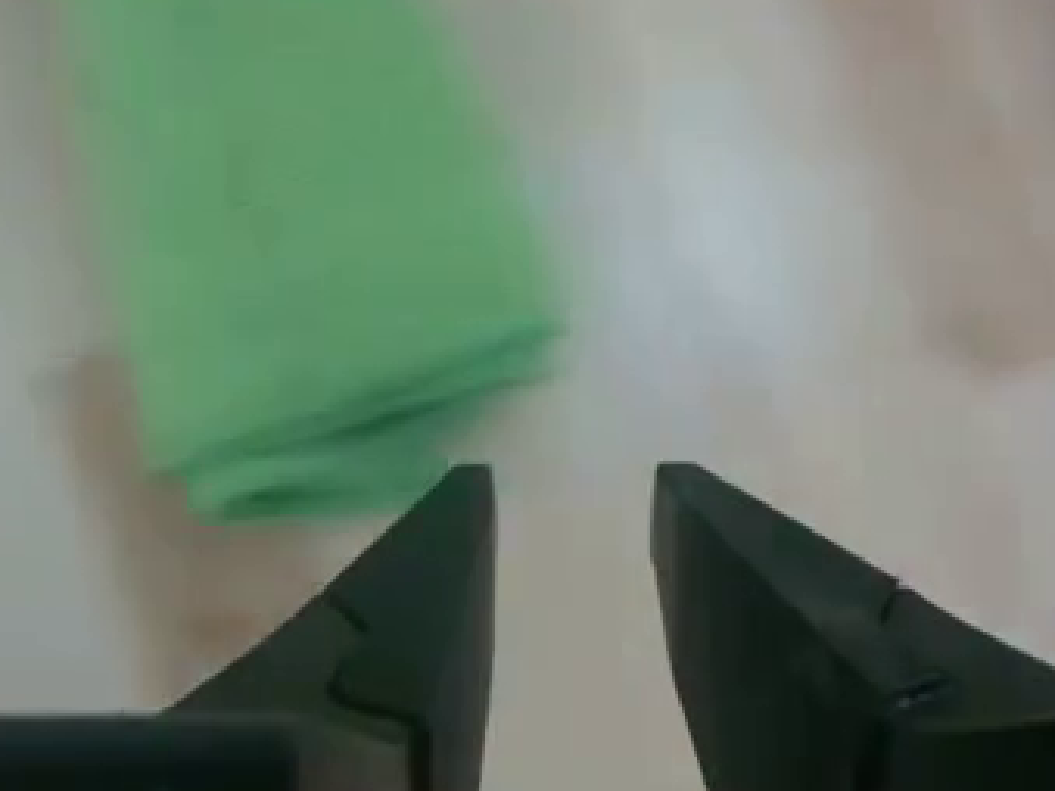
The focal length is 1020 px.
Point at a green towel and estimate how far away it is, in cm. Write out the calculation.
Position in the image: (325, 256)
Endpoints: (81, 159), (468, 82)
Apparent size = √((468 − 81)² + (159 − 82)²) = 395 px
Actual size ≈ 7.9 cm
Distance from the camera = focal length × actual size / apparent size = 1020 × 7.9 / 395 = 20.4 cm
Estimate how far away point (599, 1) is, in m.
0.21
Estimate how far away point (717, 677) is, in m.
0.09
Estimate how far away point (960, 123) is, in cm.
21.3
